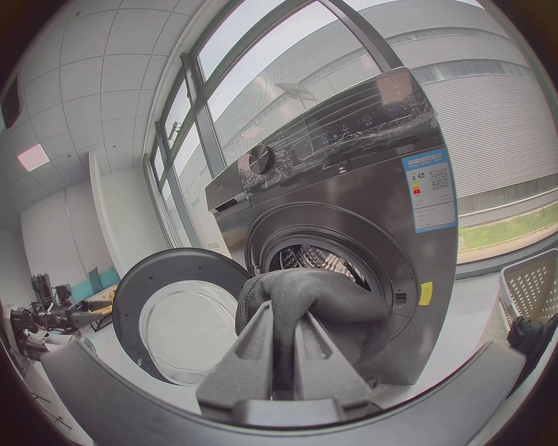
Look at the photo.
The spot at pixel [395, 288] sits twenty-three centimetres from the camera.
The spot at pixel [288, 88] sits seventy-nine centimetres from the camera.
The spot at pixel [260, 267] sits forty-four centimetres from the camera.
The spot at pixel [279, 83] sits eighty-one centimetres from the camera.
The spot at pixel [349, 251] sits twenty-six centimetres from the camera.
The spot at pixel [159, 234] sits three hundred centimetres from the camera.
